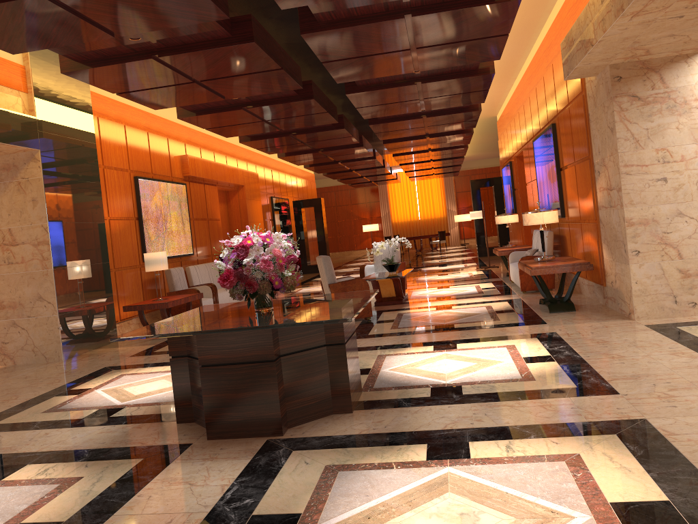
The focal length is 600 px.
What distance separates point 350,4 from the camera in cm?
564

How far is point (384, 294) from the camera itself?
9987 mm

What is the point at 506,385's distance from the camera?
178 inches

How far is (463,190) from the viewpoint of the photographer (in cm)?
3083

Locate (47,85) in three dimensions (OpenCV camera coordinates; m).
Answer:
(-4.02, -2.03, 8.06)

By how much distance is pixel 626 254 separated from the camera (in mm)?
6486

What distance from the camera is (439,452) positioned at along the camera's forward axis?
334cm

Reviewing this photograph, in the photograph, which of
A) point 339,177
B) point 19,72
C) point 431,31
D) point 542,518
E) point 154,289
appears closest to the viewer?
point 542,518

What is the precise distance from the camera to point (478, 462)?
10.4 feet

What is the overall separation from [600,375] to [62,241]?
266 inches

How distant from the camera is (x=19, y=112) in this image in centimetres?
760

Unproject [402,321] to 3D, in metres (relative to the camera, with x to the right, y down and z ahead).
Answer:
(0.72, 1.12, 8.11)

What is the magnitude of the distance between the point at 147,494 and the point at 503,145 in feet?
48.6

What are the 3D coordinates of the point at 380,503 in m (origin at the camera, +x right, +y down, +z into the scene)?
(0.15, 1.23, 2.81)

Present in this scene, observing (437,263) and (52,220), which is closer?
(52,220)

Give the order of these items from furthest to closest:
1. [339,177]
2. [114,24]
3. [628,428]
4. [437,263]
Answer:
1. [339,177]
2. [437,263]
3. [114,24]
4. [628,428]

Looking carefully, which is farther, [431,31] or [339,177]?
[339,177]

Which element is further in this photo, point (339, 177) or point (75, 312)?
point (339, 177)

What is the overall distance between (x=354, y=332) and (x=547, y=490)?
217 centimetres

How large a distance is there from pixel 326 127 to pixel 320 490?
31.2ft

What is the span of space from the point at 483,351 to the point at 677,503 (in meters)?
3.22

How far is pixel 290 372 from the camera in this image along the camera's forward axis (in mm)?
4077

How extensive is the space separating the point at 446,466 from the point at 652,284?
4.29 m
